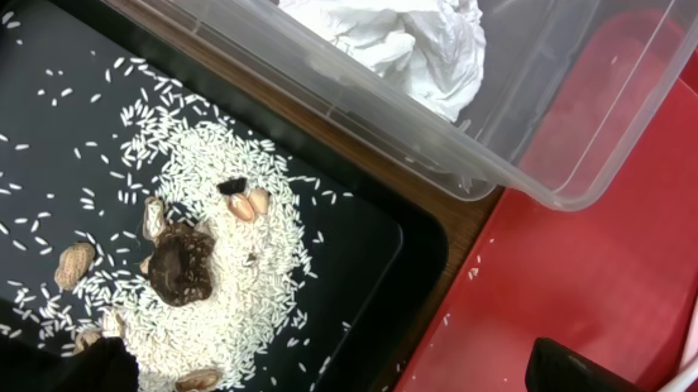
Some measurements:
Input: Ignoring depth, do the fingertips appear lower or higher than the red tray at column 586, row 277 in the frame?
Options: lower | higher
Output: lower
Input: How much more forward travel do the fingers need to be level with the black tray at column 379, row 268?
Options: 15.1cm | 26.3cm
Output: 15.1cm
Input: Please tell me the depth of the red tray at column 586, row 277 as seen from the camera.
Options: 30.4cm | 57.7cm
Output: 30.4cm
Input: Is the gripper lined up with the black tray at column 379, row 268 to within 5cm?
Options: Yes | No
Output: No
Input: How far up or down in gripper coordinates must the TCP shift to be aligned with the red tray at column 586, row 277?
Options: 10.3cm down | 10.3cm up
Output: 10.3cm down
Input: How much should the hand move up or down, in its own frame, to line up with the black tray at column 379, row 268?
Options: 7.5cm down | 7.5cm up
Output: 7.5cm down
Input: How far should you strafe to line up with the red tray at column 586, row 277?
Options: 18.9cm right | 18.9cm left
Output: 18.9cm right
